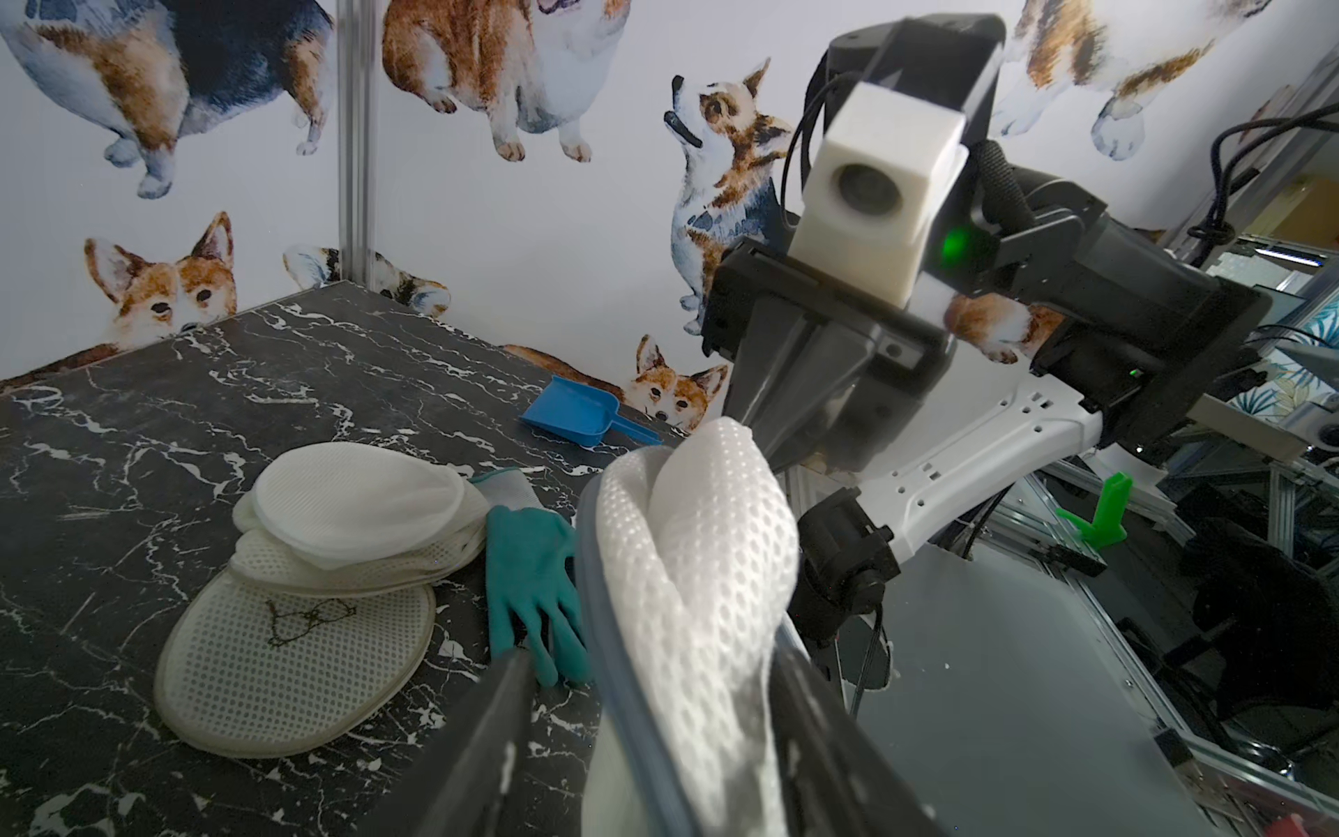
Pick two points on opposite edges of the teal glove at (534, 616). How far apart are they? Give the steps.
Physical size ≈ 16.6 cm
Endpoints: (523, 508), (542, 685)
Size in pixels = sqrt((542 - 523)^2 + (685 - 508)^2) = 178 px
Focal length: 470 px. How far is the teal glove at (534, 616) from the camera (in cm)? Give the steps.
Distance = focal length * physical size / size in pixels = 470 * 16.6 / 178 = 43.8 cm
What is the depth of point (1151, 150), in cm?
50.6
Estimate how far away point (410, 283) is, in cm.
79.6
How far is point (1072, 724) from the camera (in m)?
0.546
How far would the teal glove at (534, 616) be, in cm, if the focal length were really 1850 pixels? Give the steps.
Distance = focal length * physical size / size in pixels = 1850 * 16.6 / 178 = 172.5 cm
